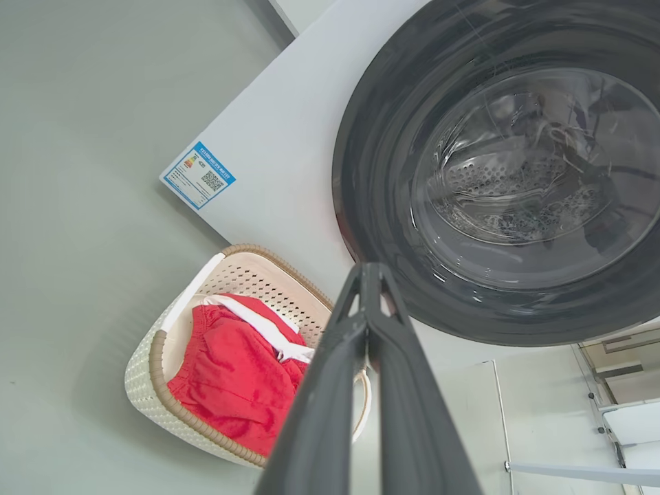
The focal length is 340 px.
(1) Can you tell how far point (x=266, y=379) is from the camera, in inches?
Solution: Its depth is about 18.1 in.
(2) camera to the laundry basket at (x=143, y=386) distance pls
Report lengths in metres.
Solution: About 0.377 m from the camera.
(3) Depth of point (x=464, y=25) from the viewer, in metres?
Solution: That's 0.304 m.
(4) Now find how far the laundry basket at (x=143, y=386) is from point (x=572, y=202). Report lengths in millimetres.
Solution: Estimated: 573 mm.
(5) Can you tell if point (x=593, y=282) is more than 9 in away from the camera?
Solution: Yes.
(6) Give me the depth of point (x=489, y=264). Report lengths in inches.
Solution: Depth: 19.5 in.
